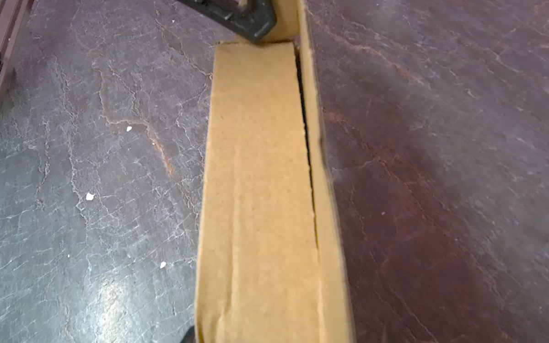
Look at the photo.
The box at (261,213) is less than 6 inches from camera, true? Write 1 for yes and 0 for no.
1
What's the distance to the spot at (291,87) from the camera position? (in inches) Round it.
5 inches.
Give me the depth of the spot at (150,76). (in inches) Round it.
14 inches.
